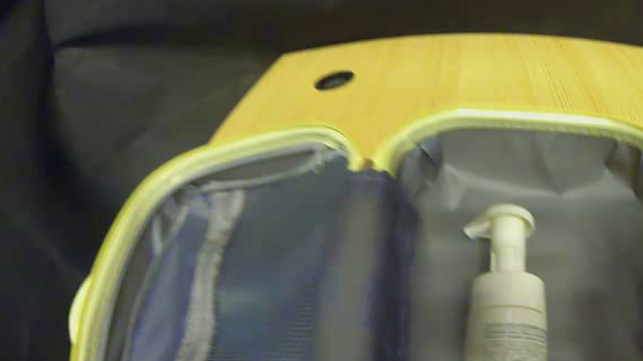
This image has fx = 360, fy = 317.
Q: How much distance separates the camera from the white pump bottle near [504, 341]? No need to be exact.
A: 0.14 meters
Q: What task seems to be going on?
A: A toiletry item seems to be being packed into or taken out of an open zippered bag.
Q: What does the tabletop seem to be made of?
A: It seems to be made of light-coloured wood.
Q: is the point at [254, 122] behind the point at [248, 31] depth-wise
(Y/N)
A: N
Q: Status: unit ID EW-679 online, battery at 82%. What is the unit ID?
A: The unit ID is EW-679.
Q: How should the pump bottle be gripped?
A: By its body, without pressing the pump.
